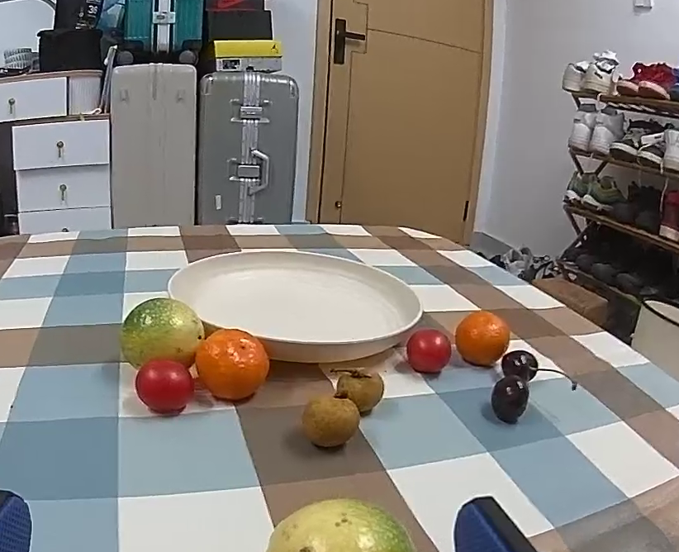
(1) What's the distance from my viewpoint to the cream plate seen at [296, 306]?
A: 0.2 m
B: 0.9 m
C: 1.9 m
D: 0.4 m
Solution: D
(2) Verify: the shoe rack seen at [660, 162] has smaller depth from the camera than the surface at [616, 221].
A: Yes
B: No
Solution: A
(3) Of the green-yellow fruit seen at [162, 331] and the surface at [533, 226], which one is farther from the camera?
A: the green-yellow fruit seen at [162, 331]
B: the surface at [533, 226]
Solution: B
